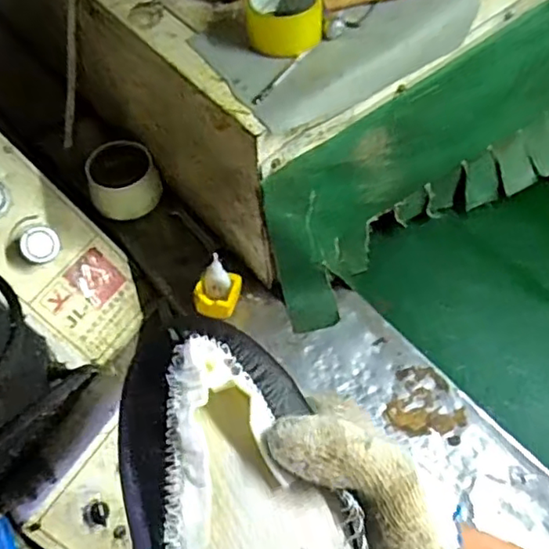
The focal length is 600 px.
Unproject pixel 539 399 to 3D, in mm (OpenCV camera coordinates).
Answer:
(396, 187, 912)

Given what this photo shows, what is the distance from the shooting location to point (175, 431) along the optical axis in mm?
267

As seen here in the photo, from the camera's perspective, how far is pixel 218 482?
260 mm

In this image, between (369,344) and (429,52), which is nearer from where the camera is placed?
(429,52)

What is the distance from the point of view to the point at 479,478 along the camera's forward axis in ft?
2.640

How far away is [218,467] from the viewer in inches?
10.35

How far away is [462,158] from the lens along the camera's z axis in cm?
100.4

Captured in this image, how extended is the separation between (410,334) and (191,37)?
544 millimetres

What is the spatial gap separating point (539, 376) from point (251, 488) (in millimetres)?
787

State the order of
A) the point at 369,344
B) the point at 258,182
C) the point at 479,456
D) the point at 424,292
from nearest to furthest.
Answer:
1. the point at 258,182
2. the point at 479,456
3. the point at 369,344
4. the point at 424,292

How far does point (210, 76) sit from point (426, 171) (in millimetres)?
415

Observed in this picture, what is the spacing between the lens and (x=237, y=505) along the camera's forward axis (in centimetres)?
25.8

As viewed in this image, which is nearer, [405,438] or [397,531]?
[397,531]

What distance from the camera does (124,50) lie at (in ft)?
2.724

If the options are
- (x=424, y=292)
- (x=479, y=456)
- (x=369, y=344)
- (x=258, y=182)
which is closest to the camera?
(x=258, y=182)

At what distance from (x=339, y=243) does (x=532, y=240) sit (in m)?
0.383

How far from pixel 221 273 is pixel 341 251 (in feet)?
0.629

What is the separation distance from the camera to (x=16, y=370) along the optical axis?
859mm

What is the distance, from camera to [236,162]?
2.460 feet

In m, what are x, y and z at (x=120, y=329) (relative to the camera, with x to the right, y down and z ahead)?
(-0.255, 0.090, 0.993)

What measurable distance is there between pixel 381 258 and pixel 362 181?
0.645 feet

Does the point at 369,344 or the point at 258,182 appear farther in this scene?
the point at 369,344

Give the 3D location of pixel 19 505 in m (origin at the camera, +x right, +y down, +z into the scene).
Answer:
(-0.315, 0.286, 0.745)
